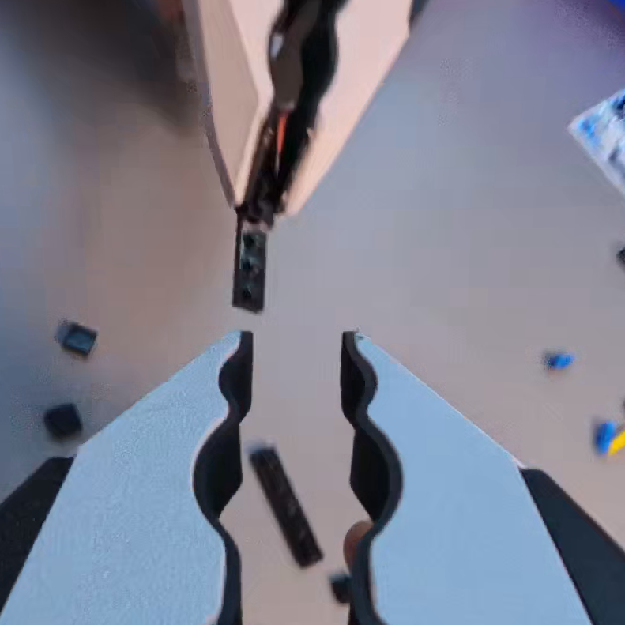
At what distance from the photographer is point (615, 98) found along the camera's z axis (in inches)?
18.31

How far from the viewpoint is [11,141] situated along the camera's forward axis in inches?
8.58

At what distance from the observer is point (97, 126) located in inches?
9.40

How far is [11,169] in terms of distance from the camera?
21.3 cm

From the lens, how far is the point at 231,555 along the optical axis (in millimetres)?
76

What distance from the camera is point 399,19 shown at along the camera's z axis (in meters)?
0.189

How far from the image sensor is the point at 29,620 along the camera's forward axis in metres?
0.066

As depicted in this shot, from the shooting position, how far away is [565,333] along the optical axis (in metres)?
0.311
